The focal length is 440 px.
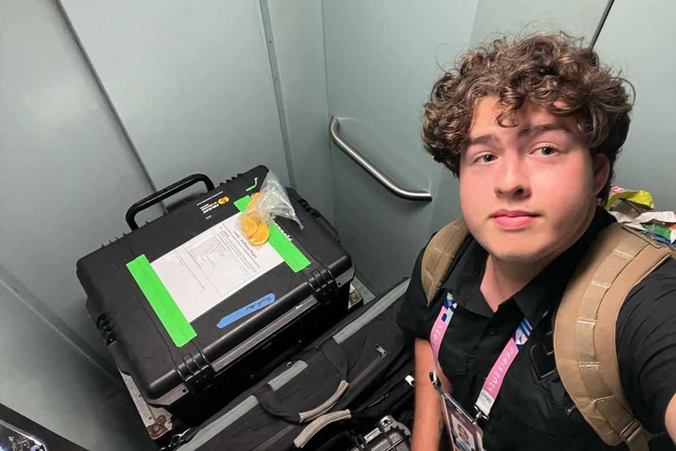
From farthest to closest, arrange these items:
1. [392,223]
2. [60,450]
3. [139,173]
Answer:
[392,223] > [139,173] > [60,450]

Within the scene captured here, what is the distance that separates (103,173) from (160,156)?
5.1 inches

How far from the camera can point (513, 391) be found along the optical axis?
25.2 inches

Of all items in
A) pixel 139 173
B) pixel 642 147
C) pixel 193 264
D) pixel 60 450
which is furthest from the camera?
pixel 139 173

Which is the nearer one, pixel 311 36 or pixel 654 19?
pixel 654 19

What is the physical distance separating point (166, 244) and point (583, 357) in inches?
30.5

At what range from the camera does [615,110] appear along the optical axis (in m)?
0.55

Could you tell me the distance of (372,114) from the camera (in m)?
1.11

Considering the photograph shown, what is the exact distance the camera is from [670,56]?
1.89 ft

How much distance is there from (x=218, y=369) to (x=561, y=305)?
583 mm

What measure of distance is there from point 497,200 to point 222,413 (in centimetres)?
65

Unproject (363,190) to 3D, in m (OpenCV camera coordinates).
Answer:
(0.08, -0.11, 1.36)

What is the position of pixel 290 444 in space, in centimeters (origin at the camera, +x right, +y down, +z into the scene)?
(-9, 40, 80)

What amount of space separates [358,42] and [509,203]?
640 mm

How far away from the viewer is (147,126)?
99 cm

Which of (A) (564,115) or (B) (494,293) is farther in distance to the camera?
(B) (494,293)

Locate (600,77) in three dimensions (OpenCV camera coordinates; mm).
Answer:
(327, -184, 549)

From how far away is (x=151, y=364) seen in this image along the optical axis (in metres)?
0.77

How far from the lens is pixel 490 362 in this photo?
0.69 m

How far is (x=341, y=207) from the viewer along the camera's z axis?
1568 mm

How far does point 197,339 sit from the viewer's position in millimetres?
796

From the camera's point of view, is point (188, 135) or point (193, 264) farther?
point (188, 135)

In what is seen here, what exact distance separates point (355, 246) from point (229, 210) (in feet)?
2.35
